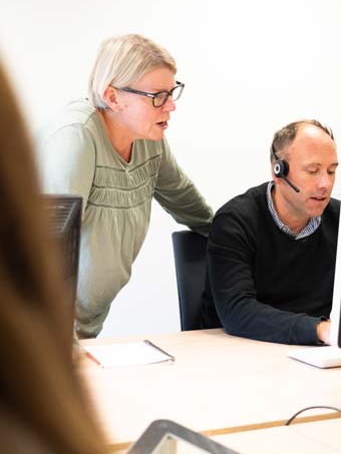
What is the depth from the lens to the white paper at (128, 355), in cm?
162.9
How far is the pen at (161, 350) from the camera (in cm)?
167.5
